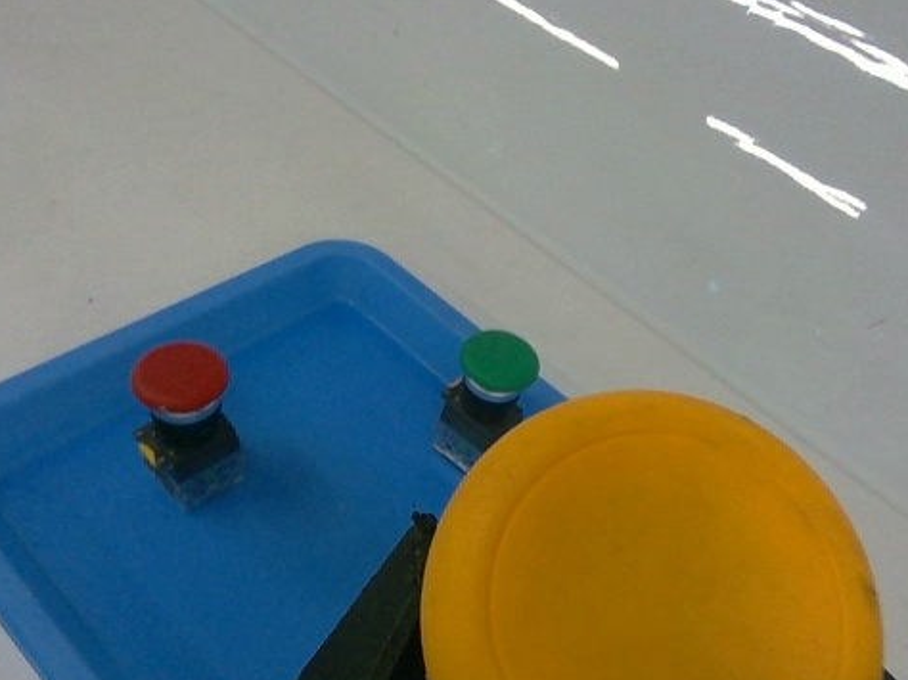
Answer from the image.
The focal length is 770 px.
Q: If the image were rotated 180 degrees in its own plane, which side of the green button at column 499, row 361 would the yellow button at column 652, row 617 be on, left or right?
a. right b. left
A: b
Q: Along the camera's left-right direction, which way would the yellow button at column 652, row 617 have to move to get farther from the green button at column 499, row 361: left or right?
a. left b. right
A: b
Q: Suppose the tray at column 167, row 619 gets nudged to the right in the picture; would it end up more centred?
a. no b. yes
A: b
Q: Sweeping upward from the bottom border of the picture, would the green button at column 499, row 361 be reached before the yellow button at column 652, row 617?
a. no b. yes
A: a
